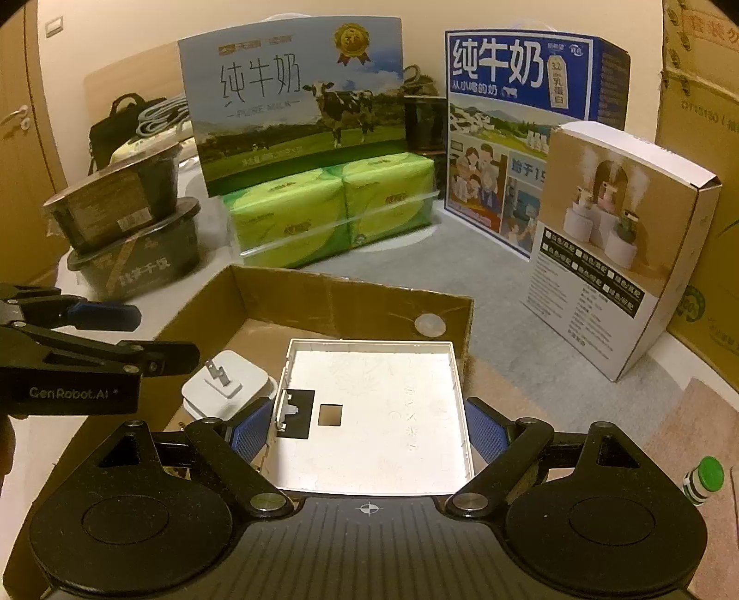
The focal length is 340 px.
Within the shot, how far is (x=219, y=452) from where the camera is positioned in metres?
0.07

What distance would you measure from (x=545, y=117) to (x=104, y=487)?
0.41 meters

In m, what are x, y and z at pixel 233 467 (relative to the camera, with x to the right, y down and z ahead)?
(-0.030, 0.033, 0.067)

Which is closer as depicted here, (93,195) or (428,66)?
(93,195)

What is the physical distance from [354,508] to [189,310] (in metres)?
0.24

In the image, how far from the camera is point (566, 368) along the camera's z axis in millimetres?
260

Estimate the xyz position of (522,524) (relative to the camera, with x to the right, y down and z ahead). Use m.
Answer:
(0.027, 0.035, 0.048)

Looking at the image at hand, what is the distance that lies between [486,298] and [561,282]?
0.09 meters

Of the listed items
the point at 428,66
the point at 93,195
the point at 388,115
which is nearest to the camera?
the point at 93,195

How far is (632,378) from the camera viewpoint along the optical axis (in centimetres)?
24.1

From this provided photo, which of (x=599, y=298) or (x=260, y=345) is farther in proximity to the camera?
(x=260, y=345)

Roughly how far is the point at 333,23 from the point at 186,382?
0.40 meters

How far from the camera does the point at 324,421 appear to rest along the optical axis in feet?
0.46

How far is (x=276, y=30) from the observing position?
26.8 centimetres

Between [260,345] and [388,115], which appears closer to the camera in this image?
[260,345]

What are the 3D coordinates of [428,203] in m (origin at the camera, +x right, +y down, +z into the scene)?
(0.078, -0.152, 0.432)

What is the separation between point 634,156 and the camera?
0.16 meters

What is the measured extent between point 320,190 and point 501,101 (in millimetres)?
235

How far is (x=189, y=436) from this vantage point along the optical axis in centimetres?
7.9

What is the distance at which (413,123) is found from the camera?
1.449ft

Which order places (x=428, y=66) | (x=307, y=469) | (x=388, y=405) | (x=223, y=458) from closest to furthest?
(x=223, y=458), (x=307, y=469), (x=388, y=405), (x=428, y=66)

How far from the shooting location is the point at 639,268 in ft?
0.62

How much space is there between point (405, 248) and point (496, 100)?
0.22 metres
